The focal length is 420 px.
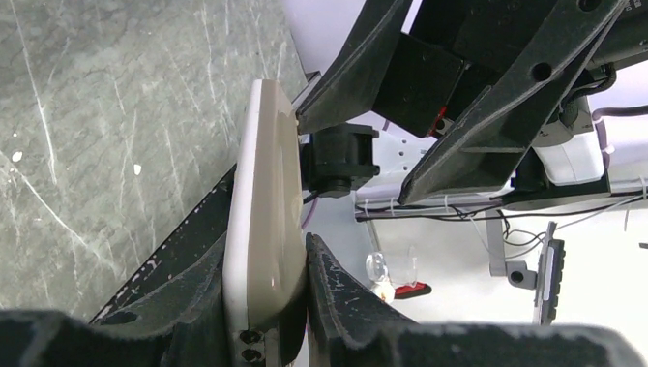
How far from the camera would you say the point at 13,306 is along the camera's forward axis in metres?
0.263

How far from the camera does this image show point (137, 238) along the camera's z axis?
365mm

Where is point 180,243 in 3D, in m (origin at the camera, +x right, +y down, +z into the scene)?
(-0.146, 0.061, 0.413)

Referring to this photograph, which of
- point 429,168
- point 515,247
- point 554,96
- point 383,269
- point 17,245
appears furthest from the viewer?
point 383,269

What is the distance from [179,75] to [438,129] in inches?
11.98

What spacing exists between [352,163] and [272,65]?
239 millimetres

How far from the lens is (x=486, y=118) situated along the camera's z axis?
0.182 meters

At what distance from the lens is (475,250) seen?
41.00 inches

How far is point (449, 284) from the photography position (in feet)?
3.620

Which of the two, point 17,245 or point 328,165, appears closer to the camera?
point 17,245

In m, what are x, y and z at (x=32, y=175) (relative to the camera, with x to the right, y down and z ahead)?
(-0.210, -0.006, 0.284)

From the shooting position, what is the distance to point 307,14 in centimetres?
73.9

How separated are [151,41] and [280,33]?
29.8 centimetres

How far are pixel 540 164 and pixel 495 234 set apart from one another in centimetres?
35.4

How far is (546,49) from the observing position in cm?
18.6

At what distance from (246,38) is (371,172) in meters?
0.260

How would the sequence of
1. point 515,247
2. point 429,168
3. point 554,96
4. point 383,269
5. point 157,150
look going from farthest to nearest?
1. point 383,269
2. point 515,247
3. point 157,150
4. point 554,96
5. point 429,168

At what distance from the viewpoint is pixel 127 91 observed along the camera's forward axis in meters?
0.372

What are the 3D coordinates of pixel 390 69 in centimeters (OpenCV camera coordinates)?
(3.8, -6.7, 25.0)

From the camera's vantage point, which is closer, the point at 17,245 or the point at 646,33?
the point at 646,33

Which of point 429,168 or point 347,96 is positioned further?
point 347,96

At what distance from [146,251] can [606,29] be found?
0.363 m

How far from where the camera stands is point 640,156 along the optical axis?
730 mm
